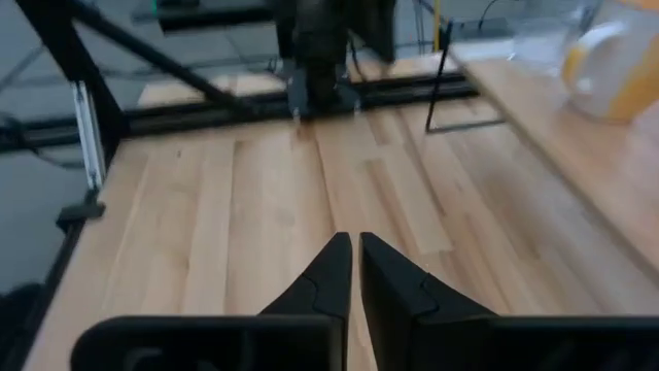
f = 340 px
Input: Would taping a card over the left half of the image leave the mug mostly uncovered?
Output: yes
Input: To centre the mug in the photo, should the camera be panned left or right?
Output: right
